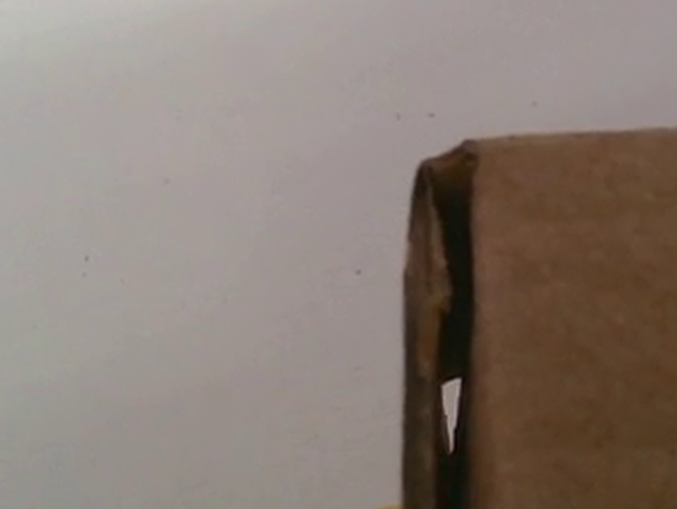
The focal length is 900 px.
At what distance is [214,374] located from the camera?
15.2cm

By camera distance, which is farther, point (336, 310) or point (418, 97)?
point (418, 97)

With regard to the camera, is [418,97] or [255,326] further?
[418,97]

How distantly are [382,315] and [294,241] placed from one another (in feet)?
0.071

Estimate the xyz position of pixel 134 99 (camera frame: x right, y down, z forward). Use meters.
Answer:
(-0.040, -0.031, 0.183)

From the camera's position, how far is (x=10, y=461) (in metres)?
0.146

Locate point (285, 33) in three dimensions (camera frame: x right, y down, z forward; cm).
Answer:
(-1.1, -4.7, 19.1)

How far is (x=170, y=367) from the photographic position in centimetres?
15.3

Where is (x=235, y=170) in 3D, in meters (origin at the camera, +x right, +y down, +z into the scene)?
(-0.019, -0.016, 0.173)

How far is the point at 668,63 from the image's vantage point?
7.16 inches

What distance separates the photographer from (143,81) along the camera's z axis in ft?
0.608

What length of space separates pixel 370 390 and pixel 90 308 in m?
0.050

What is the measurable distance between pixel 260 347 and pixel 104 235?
37 mm

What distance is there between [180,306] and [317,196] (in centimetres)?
3.2

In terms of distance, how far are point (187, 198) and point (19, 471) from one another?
5.5 centimetres

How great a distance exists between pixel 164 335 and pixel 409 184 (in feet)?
0.171

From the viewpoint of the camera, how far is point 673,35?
18.6 centimetres

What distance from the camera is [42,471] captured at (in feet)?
0.477

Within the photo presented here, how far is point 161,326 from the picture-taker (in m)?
0.157

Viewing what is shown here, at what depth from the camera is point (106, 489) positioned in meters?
0.143
